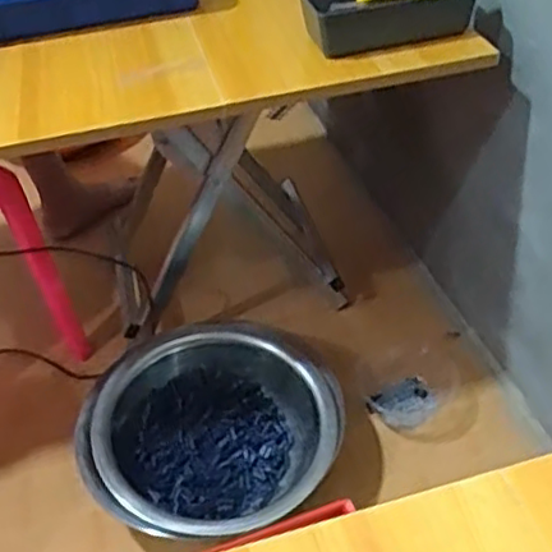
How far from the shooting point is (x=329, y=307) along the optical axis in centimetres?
130.7

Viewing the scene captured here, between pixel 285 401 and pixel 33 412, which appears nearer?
pixel 285 401

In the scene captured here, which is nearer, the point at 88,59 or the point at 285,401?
the point at 88,59

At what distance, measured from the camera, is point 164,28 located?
984 mm

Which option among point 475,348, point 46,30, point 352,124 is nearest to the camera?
point 46,30

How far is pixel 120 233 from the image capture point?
145.1cm

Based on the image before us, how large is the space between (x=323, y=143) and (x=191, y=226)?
674 mm

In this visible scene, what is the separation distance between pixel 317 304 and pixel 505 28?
22.79 inches

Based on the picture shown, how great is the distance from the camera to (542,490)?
416 mm

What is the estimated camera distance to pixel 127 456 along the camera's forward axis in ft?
3.24

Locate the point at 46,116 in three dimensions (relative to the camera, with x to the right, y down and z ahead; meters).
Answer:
(-0.306, -0.212, 1.025)

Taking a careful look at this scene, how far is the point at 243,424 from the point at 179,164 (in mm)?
500

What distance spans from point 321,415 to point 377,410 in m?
0.13

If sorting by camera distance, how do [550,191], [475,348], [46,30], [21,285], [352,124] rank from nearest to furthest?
[550,191] < [46,30] < [475,348] < [21,285] < [352,124]

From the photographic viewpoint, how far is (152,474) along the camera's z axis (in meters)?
0.99

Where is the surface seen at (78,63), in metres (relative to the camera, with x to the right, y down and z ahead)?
(-0.248, -0.267, 0.965)

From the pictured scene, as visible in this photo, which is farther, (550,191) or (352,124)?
(352,124)

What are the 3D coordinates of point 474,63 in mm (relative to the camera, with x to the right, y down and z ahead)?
(214, -229, 832)

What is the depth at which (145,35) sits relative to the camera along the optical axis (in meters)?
0.99

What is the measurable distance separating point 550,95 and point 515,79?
0.217ft

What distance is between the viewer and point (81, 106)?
1.02 meters

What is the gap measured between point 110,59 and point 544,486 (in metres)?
0.76

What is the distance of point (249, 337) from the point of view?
108.3 centimetres
